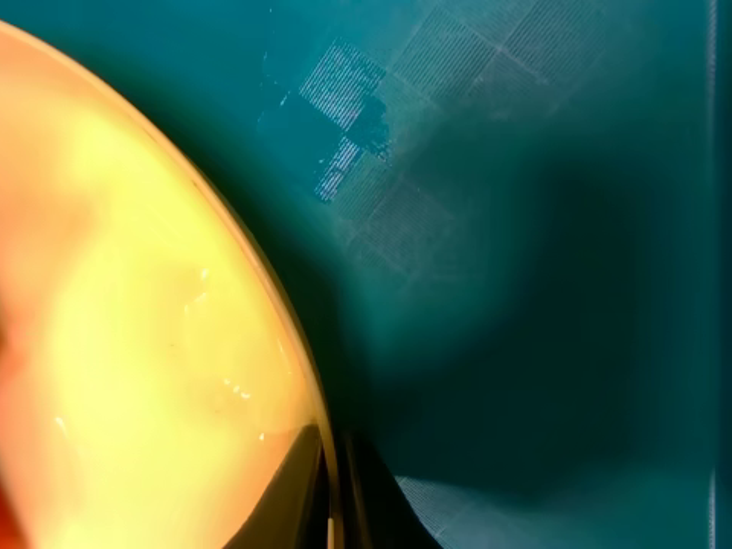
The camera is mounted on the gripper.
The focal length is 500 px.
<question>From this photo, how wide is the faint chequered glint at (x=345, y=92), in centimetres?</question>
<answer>approx. 1.0 centimetres</answer>
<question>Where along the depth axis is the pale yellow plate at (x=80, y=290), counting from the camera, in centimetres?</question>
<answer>approx. 10.8 centimetres</answer>
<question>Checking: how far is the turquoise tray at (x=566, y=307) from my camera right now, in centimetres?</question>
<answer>approx. 8.3 centimetres</answer>
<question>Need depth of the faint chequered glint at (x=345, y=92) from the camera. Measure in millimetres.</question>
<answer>approx. 86 millimetres</answer>
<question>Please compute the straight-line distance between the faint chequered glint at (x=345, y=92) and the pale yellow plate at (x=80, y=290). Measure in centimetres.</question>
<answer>approx. 7.1 centimetres</answer>
